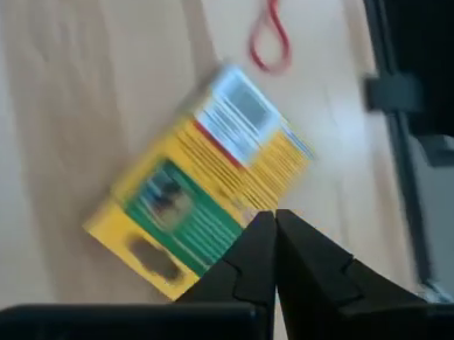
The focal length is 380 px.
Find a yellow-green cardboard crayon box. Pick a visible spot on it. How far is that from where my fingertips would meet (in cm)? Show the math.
Where the fingertips would meet: pixel (277, 227), depth ≈ 11.0 cm
Yellow-green cardboard crayon box: pixel (215, 174), depth ≈ 19.5 cm
Ahead = object depth - fingertip depth = 19.5 - 11.0 = 8.5 cm
Right of the fingertips ≈ -2.4 cm
Down from the fingertips ≈ -1.2 cm
Distance = sqrt(ahead^2 + right^2 + down^2) = sqrt(8.5^2 + (-2.4)^2 + (-1.2)^2) = 8.9 cm
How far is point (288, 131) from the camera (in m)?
0.22
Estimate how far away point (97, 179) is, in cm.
18.0
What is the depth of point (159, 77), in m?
0.20
